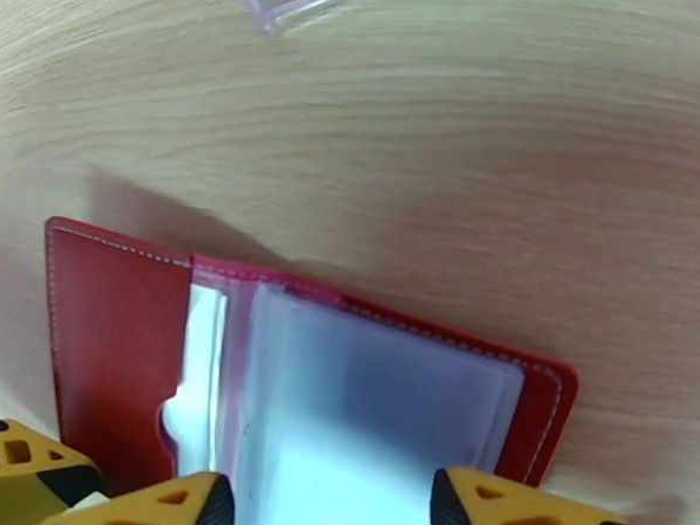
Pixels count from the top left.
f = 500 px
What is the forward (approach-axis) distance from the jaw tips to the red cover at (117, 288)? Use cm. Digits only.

6

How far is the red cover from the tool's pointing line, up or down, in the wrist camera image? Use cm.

1 up

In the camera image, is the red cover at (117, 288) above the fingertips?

yes

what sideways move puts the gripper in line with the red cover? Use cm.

6 to the left

